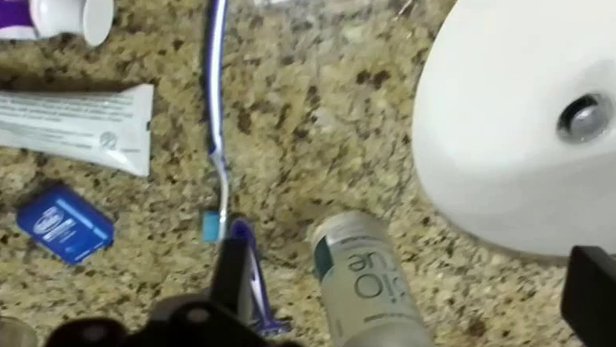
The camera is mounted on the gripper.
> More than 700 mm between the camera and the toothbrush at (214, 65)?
No
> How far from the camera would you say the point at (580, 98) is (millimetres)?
That's 394 mm.
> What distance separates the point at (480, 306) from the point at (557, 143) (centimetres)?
Best guess: 16.0 cm.
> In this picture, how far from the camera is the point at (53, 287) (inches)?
Approximately 16.7 in.
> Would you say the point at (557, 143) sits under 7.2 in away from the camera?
No
